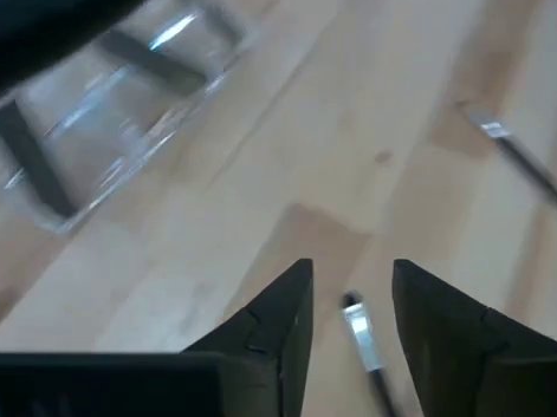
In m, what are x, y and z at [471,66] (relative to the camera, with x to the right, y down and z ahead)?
(0.136, -0.101, 0.257)

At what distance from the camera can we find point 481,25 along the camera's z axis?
10.84 inches

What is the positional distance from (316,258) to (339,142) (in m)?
0.076

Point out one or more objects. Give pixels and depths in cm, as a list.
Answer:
- thin brush (362, 343): 18.1 cm

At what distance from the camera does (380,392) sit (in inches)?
6.72

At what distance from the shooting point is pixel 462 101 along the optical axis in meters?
0.244

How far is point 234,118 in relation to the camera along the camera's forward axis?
24.3 cm

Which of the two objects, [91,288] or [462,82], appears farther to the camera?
[462,82]

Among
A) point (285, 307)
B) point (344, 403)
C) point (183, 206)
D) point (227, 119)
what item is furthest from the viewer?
point (227, 119)

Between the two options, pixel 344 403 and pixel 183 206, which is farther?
pixel 183 206

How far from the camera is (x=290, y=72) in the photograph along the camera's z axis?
259mm

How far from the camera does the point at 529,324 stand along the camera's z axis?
0.589 ft

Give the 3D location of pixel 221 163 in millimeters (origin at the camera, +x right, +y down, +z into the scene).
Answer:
(-32, -26, 229)

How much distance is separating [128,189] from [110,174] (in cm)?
1.5

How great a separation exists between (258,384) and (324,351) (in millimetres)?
143

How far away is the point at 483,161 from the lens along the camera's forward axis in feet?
0.730

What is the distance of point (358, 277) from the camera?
0.195 m

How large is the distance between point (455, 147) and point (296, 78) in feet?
0.371
